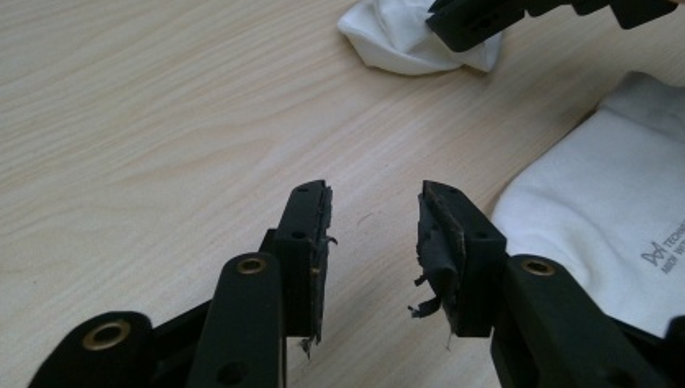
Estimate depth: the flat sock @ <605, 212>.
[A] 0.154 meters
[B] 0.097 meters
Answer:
[A] 0.154 meters
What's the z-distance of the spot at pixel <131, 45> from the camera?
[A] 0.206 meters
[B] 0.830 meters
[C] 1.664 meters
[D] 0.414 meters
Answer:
[A] 0.206 meters
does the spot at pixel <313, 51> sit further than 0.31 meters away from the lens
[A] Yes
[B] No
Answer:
[B] No
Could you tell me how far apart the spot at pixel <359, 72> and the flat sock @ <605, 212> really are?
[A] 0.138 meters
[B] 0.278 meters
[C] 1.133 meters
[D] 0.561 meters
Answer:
[A] 0.138 meters
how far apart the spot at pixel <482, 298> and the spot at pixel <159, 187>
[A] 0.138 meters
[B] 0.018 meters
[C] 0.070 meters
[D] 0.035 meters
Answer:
[A] 0.138 meters
